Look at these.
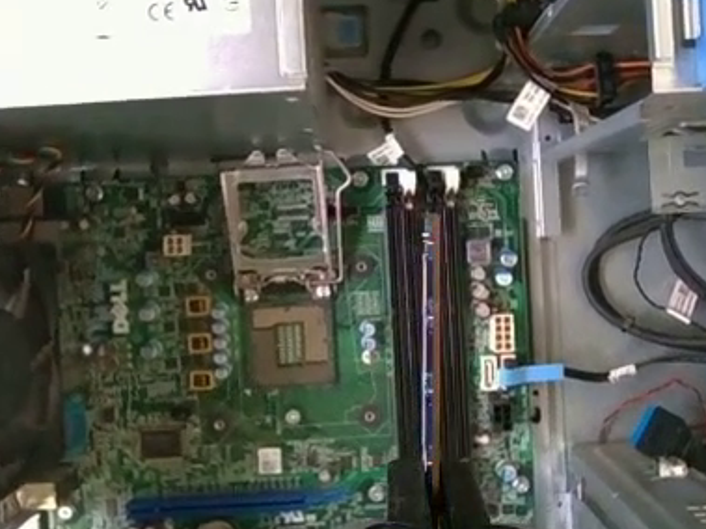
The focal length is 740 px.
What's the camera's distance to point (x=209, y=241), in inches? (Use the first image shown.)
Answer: 14.6
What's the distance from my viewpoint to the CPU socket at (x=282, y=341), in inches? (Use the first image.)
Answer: 14.6
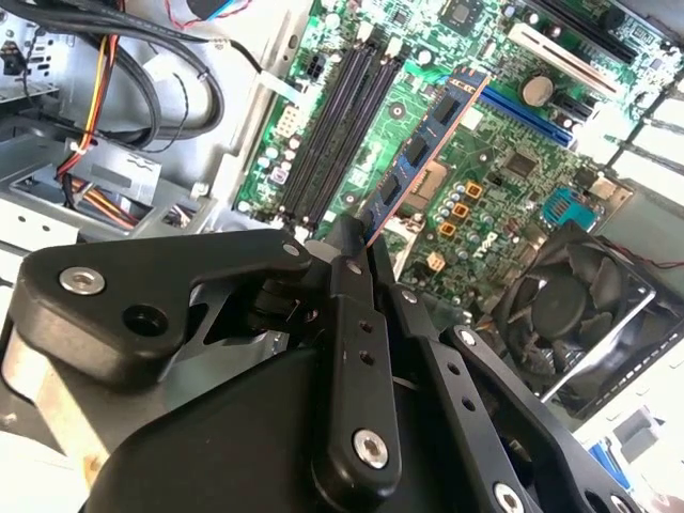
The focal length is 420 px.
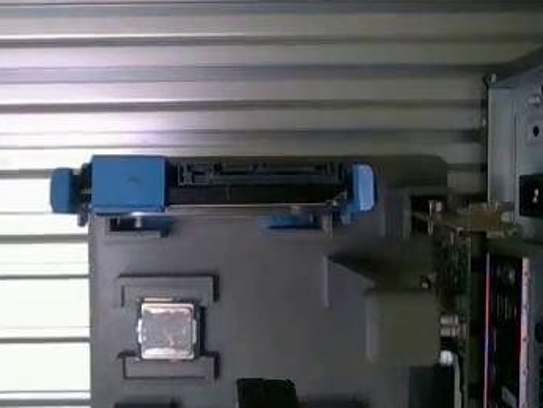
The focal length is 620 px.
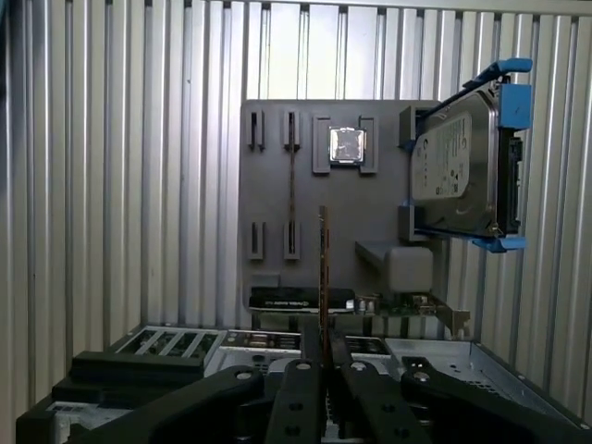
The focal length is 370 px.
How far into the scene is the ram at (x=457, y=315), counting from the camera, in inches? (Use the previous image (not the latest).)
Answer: 12.4
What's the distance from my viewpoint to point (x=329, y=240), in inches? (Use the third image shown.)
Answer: 14.8
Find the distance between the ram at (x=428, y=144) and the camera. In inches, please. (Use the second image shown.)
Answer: 5.6
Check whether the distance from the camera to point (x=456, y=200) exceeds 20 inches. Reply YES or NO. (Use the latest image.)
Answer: NO
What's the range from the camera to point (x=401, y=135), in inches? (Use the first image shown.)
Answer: 14.8
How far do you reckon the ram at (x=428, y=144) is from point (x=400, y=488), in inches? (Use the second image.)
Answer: 4.3
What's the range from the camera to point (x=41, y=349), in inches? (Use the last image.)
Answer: 15.1
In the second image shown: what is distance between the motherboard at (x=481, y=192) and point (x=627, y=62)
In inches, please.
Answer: 5.0
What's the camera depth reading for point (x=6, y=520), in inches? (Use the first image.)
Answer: 13.4
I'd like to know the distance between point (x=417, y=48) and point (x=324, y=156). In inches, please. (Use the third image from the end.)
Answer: 3.8
